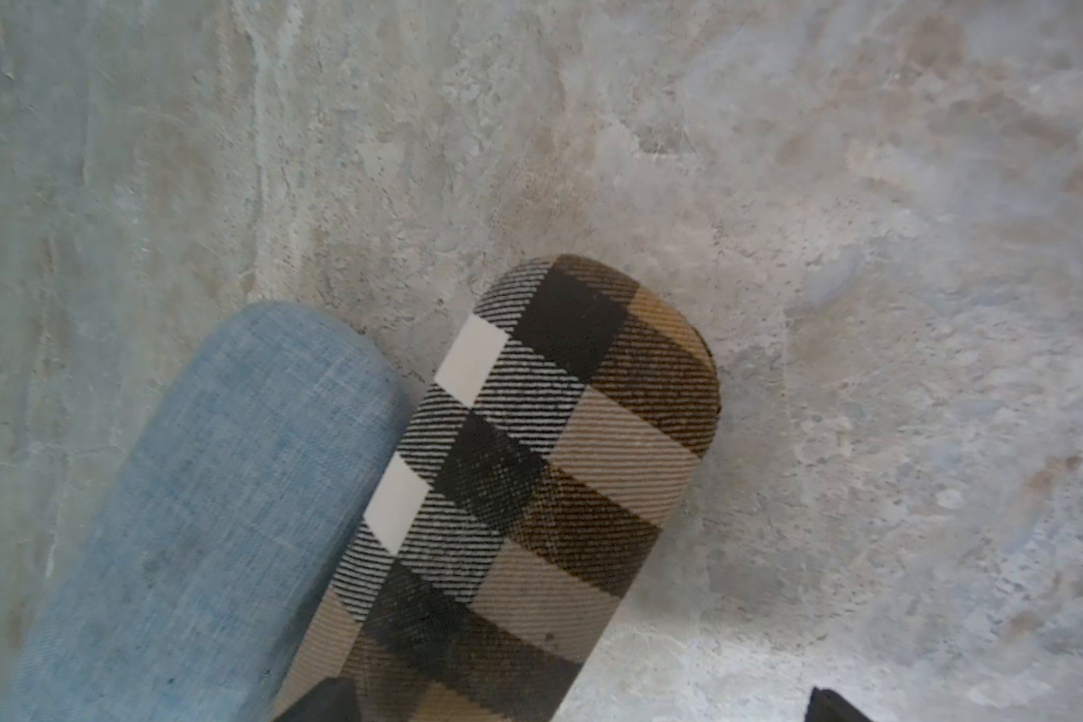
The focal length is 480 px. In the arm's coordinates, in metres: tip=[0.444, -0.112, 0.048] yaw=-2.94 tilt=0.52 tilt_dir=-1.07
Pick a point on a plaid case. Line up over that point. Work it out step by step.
Plaid case: at (536, 490)
Going straight down, the gripper lands at: (592, 676)
Error right in the image ~ -0.010 m
Error up in the image ~ 0.037 m
Image right, in the arm's axes = (cos(yaw), sin(yaw)) = (cos(-2.94), sin(-2.94)) = (-0.980, -0.200)
Image up, in the arm's axes = (-sin(yaw), cos(yaw)) = (0.200, -0.980)
Move = error right * image right + error up * image up = -0.010 * (-0.980, -0.200) + 0.037 * (0.200, -0.980) = (0.017, -0.034) m
Goal = tip + move = (0.444, -0.112) + (0.017, -0.034) = (0.461, -0.146) m
Distance to move = sqrt(0.017**2 + (-0.034)**2) = 0.038 m
Lined up before the move (within 0.02 m)? 0.038 >= 0.02, so no
